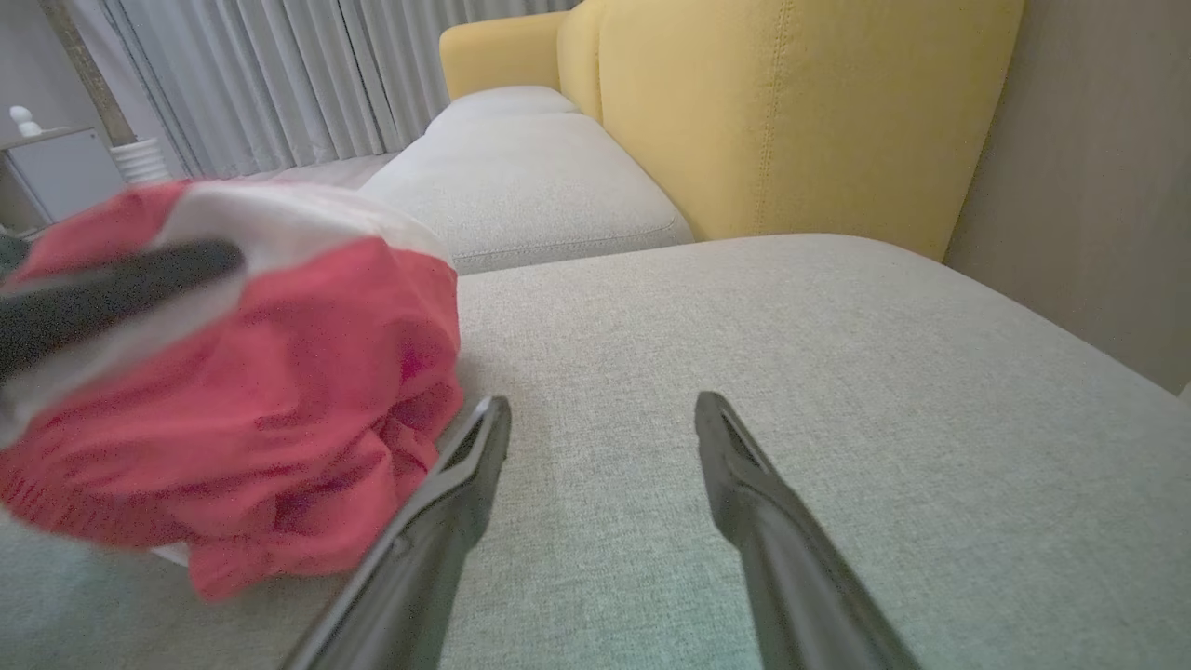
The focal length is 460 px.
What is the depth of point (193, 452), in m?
0.12
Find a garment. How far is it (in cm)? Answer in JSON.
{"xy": [225, 429], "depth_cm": 12.9}
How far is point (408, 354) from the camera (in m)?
0.17
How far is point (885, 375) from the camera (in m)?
0.24
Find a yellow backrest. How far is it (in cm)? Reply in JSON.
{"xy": [796, 108], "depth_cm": 48.7}
